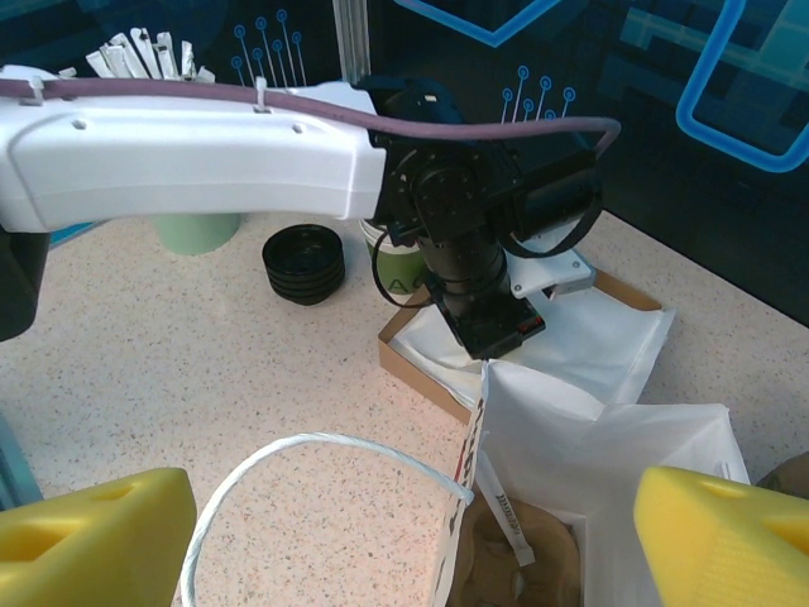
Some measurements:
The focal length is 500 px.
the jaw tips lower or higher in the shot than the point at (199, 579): Higher.
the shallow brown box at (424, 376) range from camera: 19 inches.
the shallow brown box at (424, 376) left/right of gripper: Right.
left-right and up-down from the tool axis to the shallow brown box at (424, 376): Right by 1 inch; down by 8 inches.
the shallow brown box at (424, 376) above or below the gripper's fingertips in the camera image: Above.
